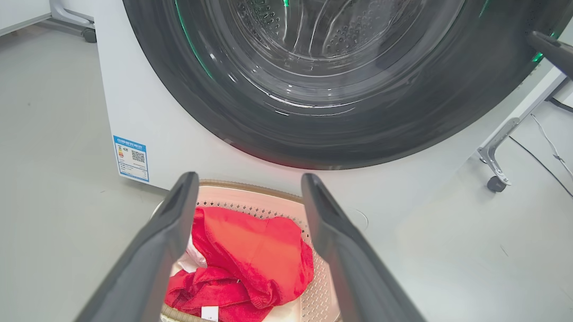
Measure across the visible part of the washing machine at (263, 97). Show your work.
Real size ~ 60.3 cm
Endpoints: (106, 97), (525, 97)
Size in pixels = 525 - 106 = 419 px
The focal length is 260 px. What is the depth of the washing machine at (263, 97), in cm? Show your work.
Depth = focal length * real size / size in pixels = 260 * 60.3 / 419 = 37.4 cm
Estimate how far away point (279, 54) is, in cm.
37.7
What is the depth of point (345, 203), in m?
0.467
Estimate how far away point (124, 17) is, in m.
0.335
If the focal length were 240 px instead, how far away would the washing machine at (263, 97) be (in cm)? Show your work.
Depth = focal length * real size / size in pixels = 240 * 60.3 / 419 = 34.5 cm
